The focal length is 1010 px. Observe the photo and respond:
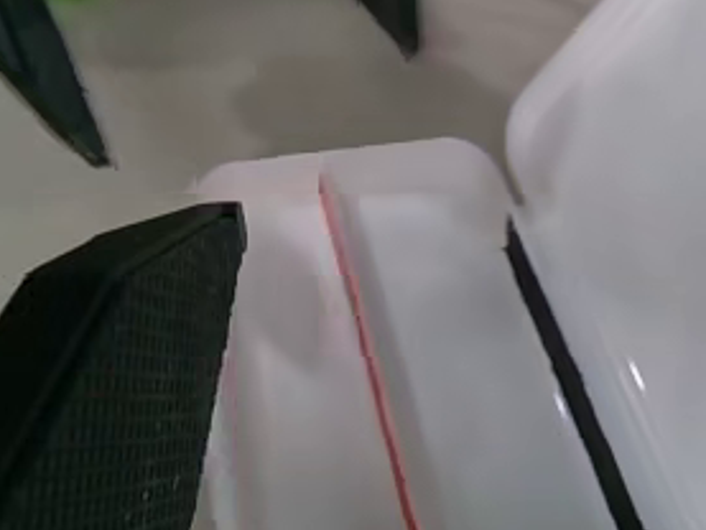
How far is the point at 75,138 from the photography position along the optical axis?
0.218 m

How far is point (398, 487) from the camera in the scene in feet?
0.807

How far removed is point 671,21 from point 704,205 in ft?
0.146

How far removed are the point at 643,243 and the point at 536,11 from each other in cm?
15.0

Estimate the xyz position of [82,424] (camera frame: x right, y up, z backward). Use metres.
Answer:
(-0.017, -0.010, -0.070)

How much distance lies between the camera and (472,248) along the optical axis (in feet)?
0.932

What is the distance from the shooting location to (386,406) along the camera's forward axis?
0.259 metres

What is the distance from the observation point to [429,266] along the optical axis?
11.06 inches

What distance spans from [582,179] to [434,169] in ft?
0.178

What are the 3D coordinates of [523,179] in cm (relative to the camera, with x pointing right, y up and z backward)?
(4.7, 2.4, -27.4)

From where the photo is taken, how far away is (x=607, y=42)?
242mm

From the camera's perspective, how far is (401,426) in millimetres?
255

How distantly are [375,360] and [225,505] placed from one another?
52 millimetres

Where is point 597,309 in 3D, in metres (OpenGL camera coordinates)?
(0.062, -0.011, -0.250)

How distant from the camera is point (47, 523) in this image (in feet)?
0.218

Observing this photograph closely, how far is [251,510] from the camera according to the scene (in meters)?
0.243

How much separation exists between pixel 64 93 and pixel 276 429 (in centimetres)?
9.6

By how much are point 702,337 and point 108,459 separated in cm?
17.2
